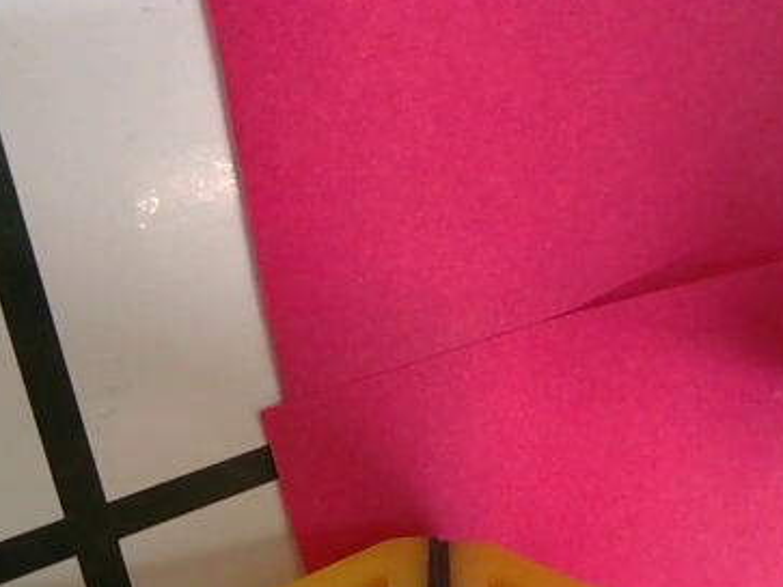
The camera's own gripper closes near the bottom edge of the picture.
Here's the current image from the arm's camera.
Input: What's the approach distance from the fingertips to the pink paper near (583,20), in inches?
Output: 1.5 inches
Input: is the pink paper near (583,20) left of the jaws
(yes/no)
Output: No
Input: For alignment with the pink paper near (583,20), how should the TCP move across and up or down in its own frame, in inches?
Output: Right by 0.7 inches, up by 2.1 inches
